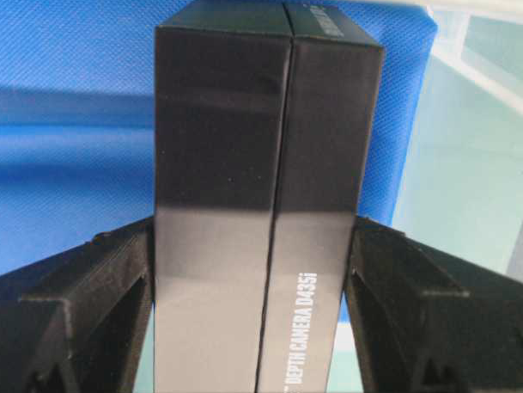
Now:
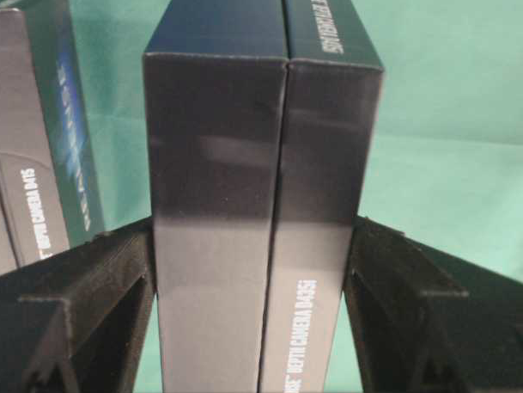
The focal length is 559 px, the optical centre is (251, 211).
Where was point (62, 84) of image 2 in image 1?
out of view
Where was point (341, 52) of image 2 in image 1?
moved
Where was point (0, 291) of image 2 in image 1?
on the gripper
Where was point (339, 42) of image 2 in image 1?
moved
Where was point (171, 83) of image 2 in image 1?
moved
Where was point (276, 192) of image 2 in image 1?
moved
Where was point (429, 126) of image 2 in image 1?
out of view
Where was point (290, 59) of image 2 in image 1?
moved
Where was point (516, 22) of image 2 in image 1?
out of view
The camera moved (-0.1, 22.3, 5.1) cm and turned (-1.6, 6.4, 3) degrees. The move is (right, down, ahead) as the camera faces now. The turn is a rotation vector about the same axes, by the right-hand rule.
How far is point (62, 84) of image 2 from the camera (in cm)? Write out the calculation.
In image 1: out of view, so can't triangulate
Estimated depth ≈ 25.0 cm
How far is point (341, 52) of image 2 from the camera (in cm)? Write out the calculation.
In image 1: it moved, so can't triangulate
Estimated depth ≈ 11.1 cm
